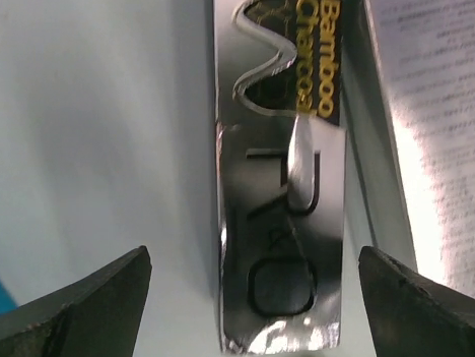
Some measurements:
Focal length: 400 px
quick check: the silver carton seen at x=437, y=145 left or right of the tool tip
From what I can see, right.
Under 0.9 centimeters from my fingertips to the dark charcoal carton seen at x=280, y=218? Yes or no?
no
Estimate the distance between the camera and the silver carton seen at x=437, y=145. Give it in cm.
It's roughly 14.5 centimeters from the lens.
